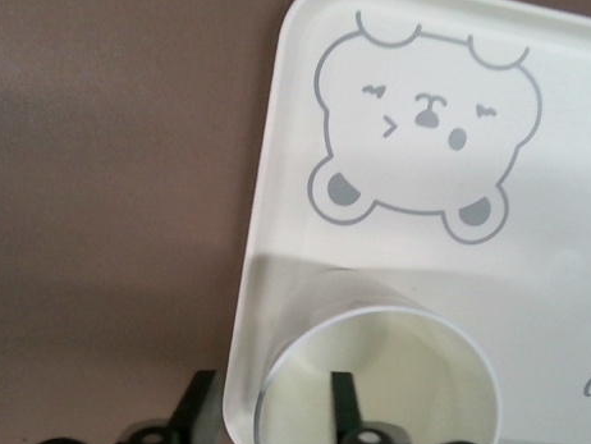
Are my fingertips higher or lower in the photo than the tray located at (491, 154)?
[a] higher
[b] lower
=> b
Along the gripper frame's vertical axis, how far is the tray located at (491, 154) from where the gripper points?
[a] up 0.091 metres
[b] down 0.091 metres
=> a
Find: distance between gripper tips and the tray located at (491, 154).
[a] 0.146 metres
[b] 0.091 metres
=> a
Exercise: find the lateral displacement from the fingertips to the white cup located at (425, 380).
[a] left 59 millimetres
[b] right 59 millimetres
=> b
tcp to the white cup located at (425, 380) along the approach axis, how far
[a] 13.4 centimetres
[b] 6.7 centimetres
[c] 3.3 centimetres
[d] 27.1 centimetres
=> c
